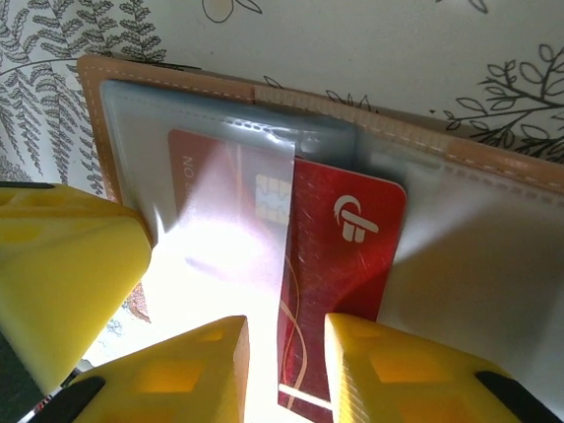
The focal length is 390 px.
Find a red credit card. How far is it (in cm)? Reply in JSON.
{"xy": [346, 213], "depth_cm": 7.9}
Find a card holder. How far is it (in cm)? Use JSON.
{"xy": [491, 279], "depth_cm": 7.3}
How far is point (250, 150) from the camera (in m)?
0.08
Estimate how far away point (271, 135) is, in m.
0.08
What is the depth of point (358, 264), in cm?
8.3
